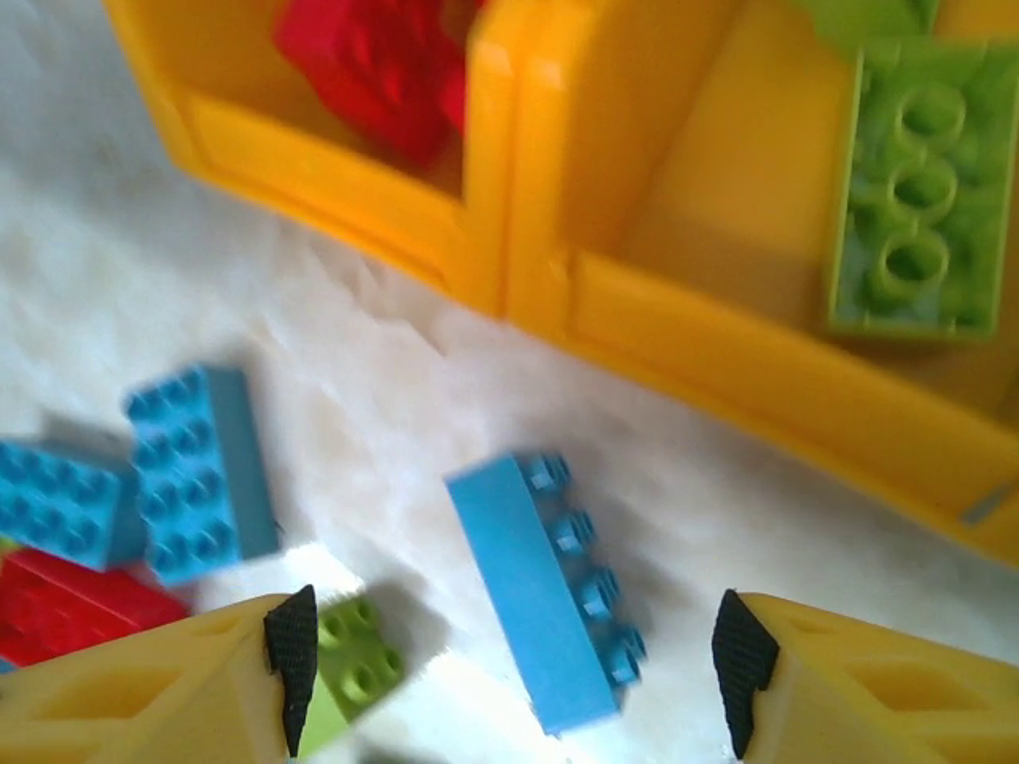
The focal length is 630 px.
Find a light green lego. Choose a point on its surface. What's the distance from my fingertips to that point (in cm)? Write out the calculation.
Where the fingertips would meet: at (513, 625), depth ≈ 9.3 cm
Light green lego: at (935, 123), depth ≈ 13.7 cm
Ahead = object depth − fingertip depth = 13.7 − 9.3 = 4.4 cm
Right of the fingertips ≈ 9.3 cm
Down from the fingertips ≈ -9.4 cm
Distance = √(ahead² + right² + down²) = √(4.4² + 9.3² + (-9.4)²) = 13.9 cm
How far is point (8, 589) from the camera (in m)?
0.208
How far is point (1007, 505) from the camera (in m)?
0.112
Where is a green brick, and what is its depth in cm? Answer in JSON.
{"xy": [847, 24], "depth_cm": 14.6}
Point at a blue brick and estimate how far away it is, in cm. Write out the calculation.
Position in the image: (578, 656)
Edge pixels: (503, 458), (604, 715)
Size in pixels = √((604 − 503)² + (715 − 458)²) = 276 px
True size ≈ 6.2 cm
Depth = focal length × true size / size in pixels = 630 × 6.2 / 276 = 14.2 cm
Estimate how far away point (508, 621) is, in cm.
14.6
